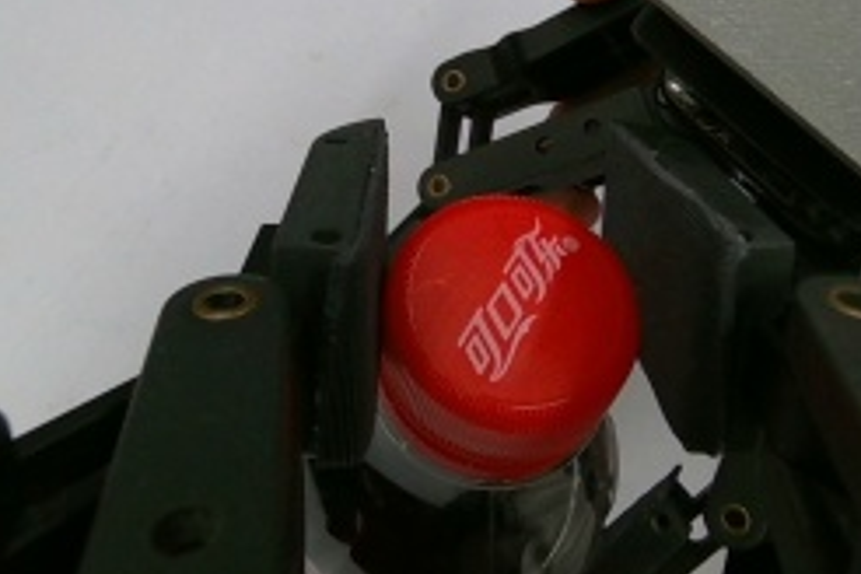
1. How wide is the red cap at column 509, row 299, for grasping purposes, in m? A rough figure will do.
0.03 meters.
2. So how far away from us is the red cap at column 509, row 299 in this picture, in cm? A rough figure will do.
9 centimeters.
